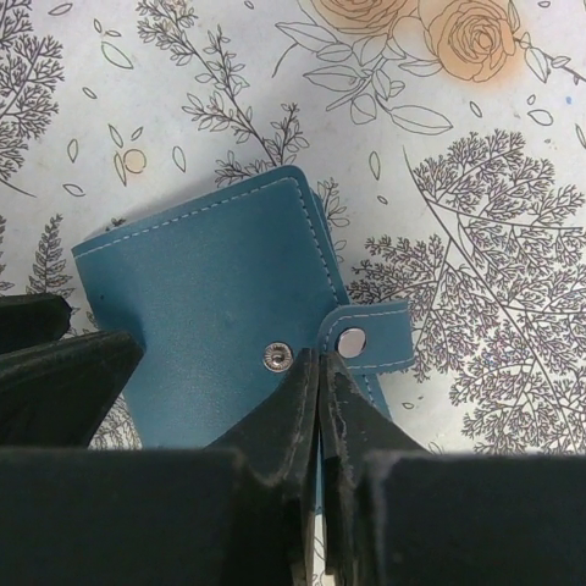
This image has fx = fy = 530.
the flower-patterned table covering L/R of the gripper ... right
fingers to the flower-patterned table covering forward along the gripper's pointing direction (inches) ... 2.6
